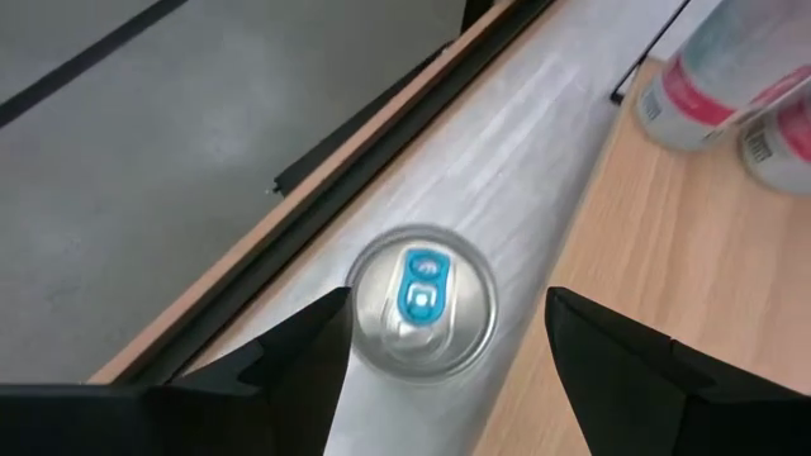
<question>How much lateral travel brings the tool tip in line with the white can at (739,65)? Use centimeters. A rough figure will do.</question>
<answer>Close to 15cm to the right.</answer>
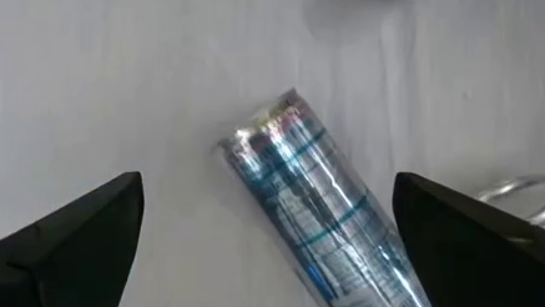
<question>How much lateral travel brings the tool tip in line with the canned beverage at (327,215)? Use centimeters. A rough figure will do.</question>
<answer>Close to 3cm to the right.</answer>
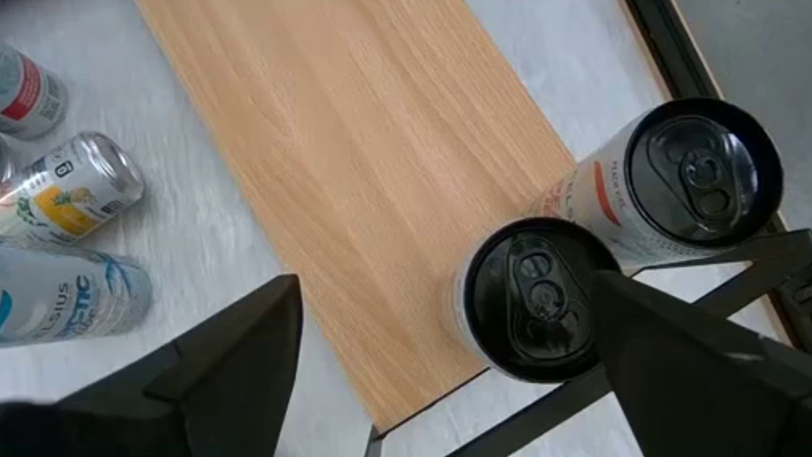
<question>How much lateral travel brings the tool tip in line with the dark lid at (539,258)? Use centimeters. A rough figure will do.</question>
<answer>Close to 4cm to the right.</answer>
